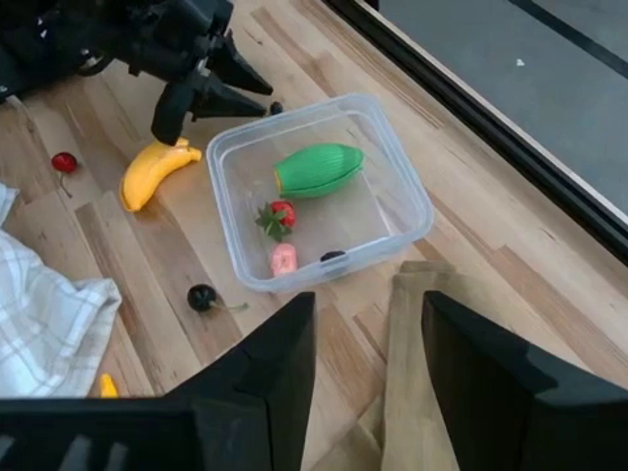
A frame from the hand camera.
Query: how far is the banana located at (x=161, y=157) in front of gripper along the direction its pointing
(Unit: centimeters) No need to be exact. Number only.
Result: 35
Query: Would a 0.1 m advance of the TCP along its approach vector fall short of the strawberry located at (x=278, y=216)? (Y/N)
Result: Y
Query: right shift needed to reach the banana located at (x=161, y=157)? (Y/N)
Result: N
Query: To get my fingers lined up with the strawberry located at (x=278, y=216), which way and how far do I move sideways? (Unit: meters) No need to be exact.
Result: 0.06 to the left
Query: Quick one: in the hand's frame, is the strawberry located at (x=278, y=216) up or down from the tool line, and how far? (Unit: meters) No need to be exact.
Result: 0.07 down
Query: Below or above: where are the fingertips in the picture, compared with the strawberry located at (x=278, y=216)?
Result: below
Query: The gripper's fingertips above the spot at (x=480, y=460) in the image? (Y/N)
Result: Y
